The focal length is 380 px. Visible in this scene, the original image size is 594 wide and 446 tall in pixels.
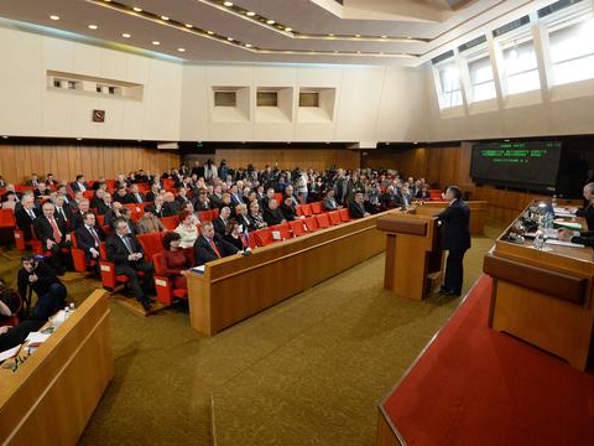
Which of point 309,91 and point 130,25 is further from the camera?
point 309,91

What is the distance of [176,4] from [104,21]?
81.0 inches

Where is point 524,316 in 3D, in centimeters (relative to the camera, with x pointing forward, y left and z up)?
(319, -178, -74)

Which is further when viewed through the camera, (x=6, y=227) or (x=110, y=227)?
(x=6, y=227)

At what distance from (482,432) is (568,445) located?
397 mm

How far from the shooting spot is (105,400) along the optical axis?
288 centimetres

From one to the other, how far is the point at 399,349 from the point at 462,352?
819mm

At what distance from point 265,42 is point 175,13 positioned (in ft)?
9.71

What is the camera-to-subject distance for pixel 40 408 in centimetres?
191

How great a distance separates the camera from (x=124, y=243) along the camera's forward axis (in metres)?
4.84

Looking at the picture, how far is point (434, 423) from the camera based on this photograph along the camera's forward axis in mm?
2130

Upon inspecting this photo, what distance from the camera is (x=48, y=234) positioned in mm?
5612

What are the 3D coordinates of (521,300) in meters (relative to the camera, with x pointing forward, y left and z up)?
(3.21, -1.77, -0.62)

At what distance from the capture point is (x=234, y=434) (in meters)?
2.54

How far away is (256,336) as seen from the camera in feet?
13.1

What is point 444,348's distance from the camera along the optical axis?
10.2ft

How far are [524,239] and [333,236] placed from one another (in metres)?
2.64

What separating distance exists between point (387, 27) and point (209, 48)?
4.90 metres

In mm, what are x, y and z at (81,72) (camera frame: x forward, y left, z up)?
(10226, 6127, 4266)

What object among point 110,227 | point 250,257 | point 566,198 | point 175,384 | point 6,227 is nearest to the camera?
point 175,384

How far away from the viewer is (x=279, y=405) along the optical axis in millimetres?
2853

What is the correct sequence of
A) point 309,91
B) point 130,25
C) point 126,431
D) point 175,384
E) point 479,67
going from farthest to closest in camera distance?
point 309,91 → point 479,67 → point 130,25 → point 175,384 → point 126,431
